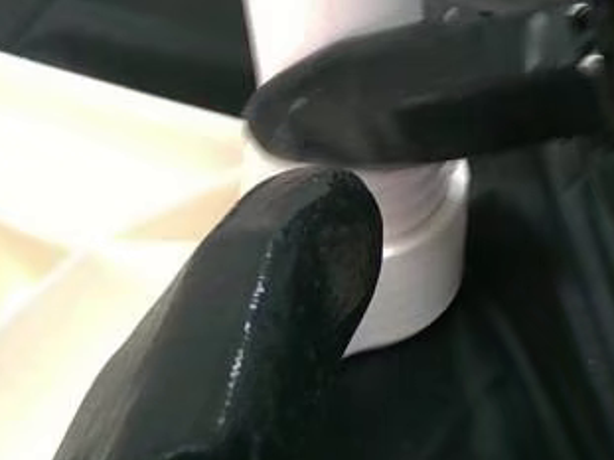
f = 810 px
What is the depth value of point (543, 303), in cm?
20.0 centimetres from the camera.
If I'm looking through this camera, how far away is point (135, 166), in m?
Depth: 0.240 metres.
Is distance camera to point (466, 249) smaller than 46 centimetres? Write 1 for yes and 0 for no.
1
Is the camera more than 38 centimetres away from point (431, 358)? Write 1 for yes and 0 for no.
0
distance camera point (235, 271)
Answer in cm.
It's roughly 7.3 centimetres from the lens.
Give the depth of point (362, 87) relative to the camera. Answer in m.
It's 0.151 metres away.
